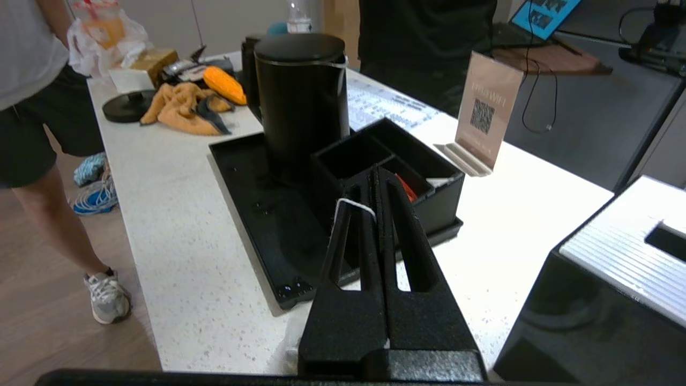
For the spot at pixel (370, 251) and the spot at pixel (121, 35), whose distance to the camera is larger? The spot at pixel (121, 35).
At what distance from the camera does the spot at pixel (322, 225) appear? (in mm) A rough figure will do. Approximately 449 mm.
Tell me how far it is between the spot at pixel (426, 112) and the spot at pixel (322, 225). (in mm) A rough figure will do. Approximately 386 mm.
Which is the closer of the two, the spot at pixel (187, 24) or the spot at pixel (587, 50)? The spot at pixel (587, 50).
the depth at the spot at pixel (89, 199)? (in mm) A rough figure will do. Approximately 1961 mm.
distance camera the spot at pixel (426, 112)
(in mm) A rough figure will do. Approximately 709 mm.
Measure the spot at pixel (587, 50) to the spot at pixel (187, 24), straight line. (in mm) A rough figure will do. Approximately 1777 mm.
Calculate the distance from the spot at pixel (89, 199) to the spot at pixel (370, 251). (in mm) A rough figure will do. Approximately 2381 mm.
